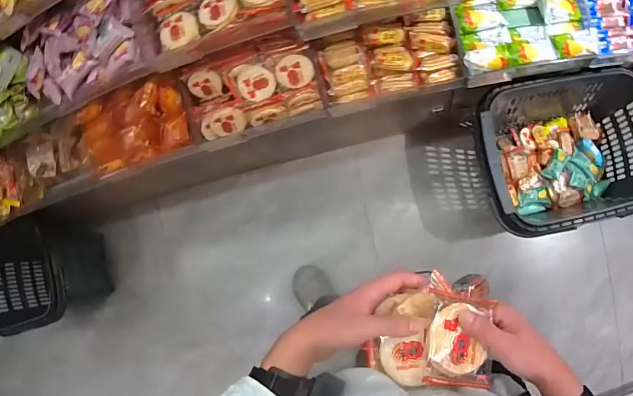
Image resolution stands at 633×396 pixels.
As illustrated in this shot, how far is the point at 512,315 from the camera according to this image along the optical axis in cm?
45.6

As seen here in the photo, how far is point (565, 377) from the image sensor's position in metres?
0.40

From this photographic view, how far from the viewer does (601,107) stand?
115.5 centimetres

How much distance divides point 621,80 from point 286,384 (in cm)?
113.8

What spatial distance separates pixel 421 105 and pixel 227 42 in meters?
0.68

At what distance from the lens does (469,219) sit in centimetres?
148.3

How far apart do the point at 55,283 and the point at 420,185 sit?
4.176 ft

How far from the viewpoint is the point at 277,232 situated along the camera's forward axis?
157.1 centimetres

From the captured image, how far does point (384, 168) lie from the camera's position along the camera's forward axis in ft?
4.89

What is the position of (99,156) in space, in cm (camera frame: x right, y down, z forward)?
(-53.7, -10.7, 100.9)

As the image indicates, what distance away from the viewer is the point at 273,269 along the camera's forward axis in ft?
5.15

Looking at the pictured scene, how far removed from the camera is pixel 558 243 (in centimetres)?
137.8

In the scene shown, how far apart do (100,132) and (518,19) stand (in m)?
0.97

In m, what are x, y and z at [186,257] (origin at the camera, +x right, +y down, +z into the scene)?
(-0.501, 0.220, 1.653)

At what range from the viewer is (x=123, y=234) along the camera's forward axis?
1.69m

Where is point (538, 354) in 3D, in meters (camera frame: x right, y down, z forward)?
(0.234, 0.167, 0.415)
